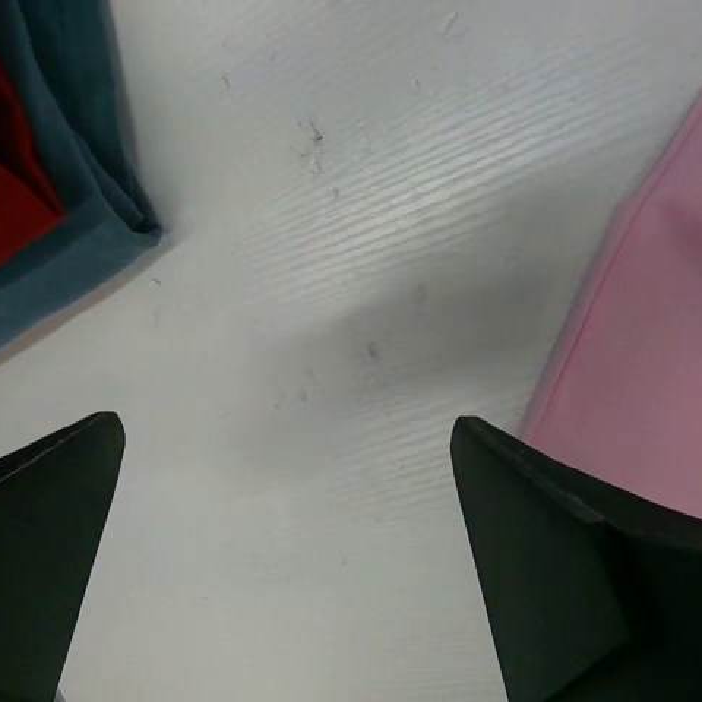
end effector approach offset of the pink cloth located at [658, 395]: 37 millimeters
left/right shift for the pink cloth: Right by 130 millimeters
